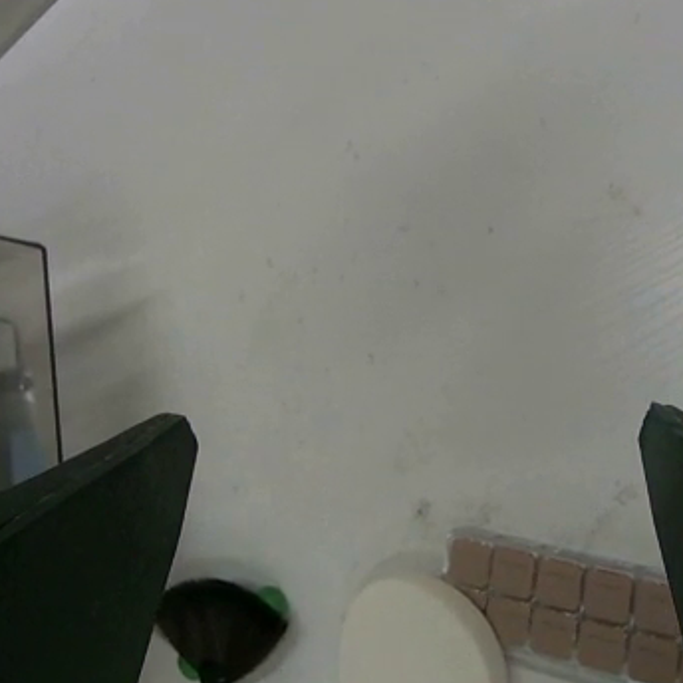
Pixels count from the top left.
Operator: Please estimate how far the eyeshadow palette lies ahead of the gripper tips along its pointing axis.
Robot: The fingertips would draw even with the eyeshadow palette after a forward move of 33 millimetres.
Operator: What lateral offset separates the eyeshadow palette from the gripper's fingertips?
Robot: The lateral move that lines the hand up with the eyeshadow palette is 65 millimetres right.
